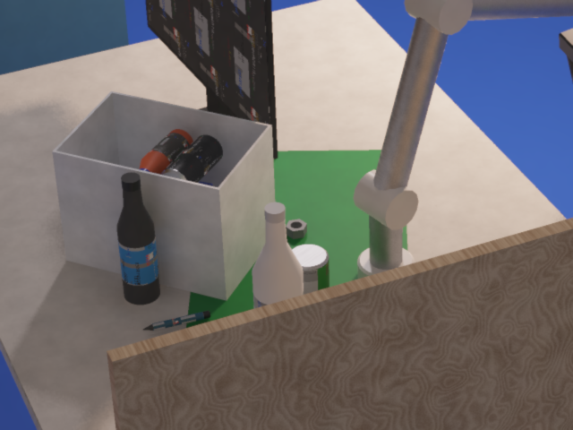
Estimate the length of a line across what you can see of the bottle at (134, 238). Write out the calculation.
Real size ≈ 5.7 cm
Edge pixels: (118, 240), (154, 236)
Size in the image = sqrt((154 - 118)^2 + (240 - 236)^2) = 36 px
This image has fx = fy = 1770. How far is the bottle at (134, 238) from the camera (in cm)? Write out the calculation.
Depth = focal length * real size / size in the image = 1770 * 5.7 / 36 = 280.2 cm
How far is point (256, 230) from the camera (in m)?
2.946
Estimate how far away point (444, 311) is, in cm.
210.4
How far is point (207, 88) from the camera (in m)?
3.199
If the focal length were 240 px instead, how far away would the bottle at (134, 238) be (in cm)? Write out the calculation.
Depth = focal length * real size / size in the image = 240 * 5.7 / 36 = 38.0 cm
